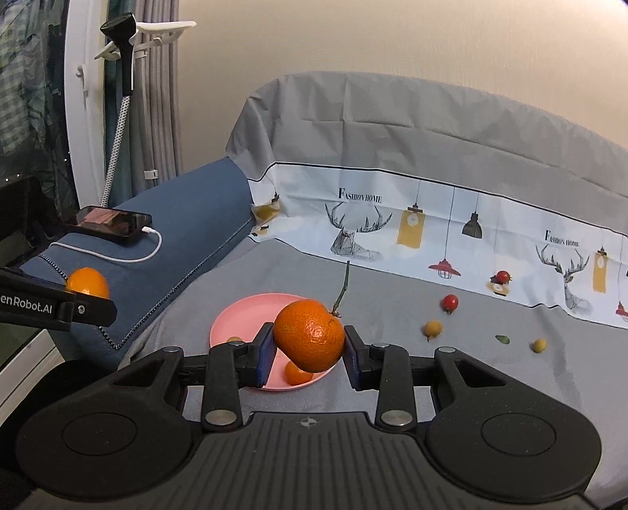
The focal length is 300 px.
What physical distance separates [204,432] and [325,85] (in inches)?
32.79

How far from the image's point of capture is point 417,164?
0.706m

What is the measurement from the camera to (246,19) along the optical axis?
30.75 inches

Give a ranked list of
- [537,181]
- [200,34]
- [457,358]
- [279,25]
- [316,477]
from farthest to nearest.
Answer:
1. [200,34]
2. [279,25]
3. [537,181]
4. [457,358]
5. [316,477]

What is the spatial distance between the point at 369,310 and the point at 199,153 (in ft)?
3.082

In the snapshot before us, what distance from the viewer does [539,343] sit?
42.2cm

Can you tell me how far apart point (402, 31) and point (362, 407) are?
0.941 m

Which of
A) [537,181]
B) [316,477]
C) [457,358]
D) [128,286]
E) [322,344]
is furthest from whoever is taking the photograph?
[537,181]

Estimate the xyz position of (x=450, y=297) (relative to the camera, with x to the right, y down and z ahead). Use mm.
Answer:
(265, 81, 535)

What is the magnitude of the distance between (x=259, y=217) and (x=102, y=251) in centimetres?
47.3

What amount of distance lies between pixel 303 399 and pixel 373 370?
0.308 meters

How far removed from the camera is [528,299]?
1.819ft

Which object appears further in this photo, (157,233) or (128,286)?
(157,233)

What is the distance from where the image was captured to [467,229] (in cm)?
71.4

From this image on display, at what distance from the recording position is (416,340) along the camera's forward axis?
1.538ft

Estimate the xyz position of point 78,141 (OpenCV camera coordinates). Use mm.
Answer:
(-904, -444, 823)

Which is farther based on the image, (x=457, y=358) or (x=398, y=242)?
(x=398, y=242)

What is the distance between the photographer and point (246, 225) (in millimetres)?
742

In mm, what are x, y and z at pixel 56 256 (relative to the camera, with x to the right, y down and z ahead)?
(-375, -1, 316)

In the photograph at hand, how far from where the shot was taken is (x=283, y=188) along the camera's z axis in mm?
799

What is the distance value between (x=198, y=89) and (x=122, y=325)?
968 millimetres

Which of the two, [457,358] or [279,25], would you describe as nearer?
[457,358]

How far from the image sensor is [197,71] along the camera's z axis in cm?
92.4
